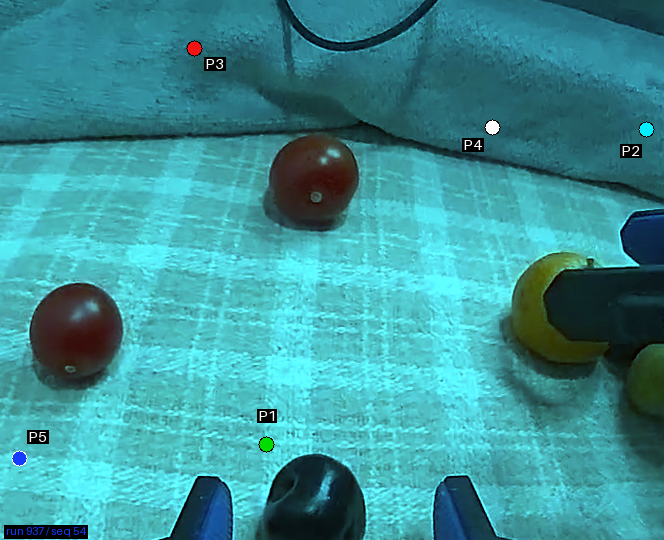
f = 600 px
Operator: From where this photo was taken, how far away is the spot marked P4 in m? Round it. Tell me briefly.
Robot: 0.26 m from the camera.
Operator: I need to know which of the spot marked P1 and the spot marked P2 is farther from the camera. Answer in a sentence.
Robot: The spot marked P2, it's more distant.
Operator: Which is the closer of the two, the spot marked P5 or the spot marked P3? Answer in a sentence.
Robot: I'd say the spot marked P5.
